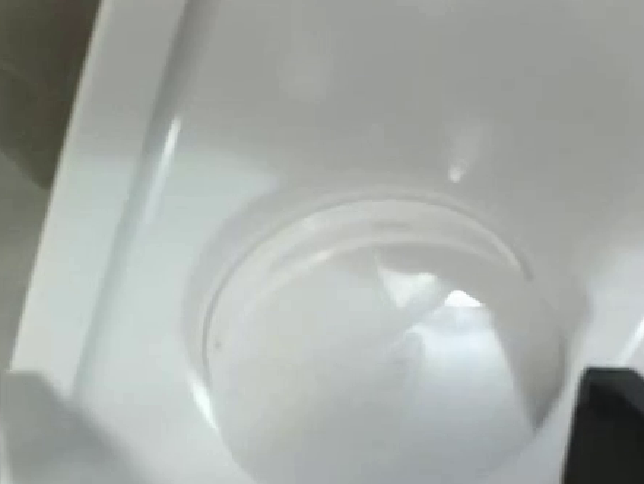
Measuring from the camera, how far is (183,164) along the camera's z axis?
148 millimetres

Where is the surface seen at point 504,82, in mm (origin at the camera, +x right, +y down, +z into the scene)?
(23, -21, 150)

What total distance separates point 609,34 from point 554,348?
0.156 ft

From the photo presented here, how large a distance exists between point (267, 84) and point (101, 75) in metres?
0.02

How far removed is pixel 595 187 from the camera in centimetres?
16.0

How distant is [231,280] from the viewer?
15.8 centimetres

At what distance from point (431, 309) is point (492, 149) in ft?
0.08

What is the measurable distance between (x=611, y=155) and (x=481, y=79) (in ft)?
0.07

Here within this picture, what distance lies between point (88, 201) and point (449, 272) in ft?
0.17

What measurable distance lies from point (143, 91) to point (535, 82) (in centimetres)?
5.1

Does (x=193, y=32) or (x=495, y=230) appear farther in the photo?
(x=495, y=230)

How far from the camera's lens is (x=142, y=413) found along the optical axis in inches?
6.64

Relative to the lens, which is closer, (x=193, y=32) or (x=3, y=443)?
(x=193, y=32)

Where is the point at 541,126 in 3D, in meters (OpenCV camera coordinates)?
(0.028, -0.015, 0.154)

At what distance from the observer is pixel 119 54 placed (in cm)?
13.8

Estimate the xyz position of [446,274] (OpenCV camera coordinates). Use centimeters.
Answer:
(1.7, 0.5, 15.9)

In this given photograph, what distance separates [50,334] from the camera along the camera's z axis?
159 millimetres

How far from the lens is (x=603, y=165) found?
158 mm

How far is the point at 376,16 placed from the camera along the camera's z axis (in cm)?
14.3

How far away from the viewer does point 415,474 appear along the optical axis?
0.571 ft
